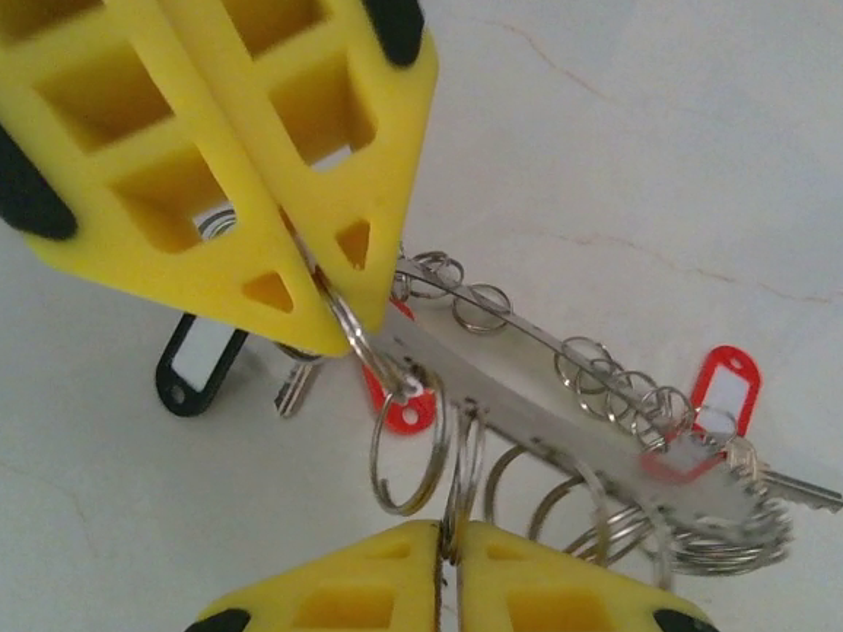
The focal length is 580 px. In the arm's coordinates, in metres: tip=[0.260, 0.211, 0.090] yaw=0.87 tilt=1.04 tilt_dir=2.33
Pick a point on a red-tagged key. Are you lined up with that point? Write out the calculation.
Red-tagged key: pixel (729, 377)
Where the gripper would land if lowered straight down: (398, 609)
Gap right in the image ≈ 0.123 m
Gap up in the image ≈ 0.083 m
Image right, in the arm's axes = (cos(yaw), sin(yaw)) = (cos(0.87), sin(0.87)) = (0.645, 0.764)
Image up, in the arm's axes = (-sin(yaw), cos(yaw)) = (-0.764, 0.645)
Move = gap right × image right + gap up × image up = 0.123 × (0.645, 0.764) + 0.083 × (-0.764, 0.645) = (0.016, 0.148) m
Goal = tip + move = (0.260, 0.211) + (0.016, 0.148) = (0.276, 0.359) m
Length of the move = √(0.016² + 0.148²) = 0.149 m
Lined up (within 0.02 m)? 0.149 ≥ 0.02, so no
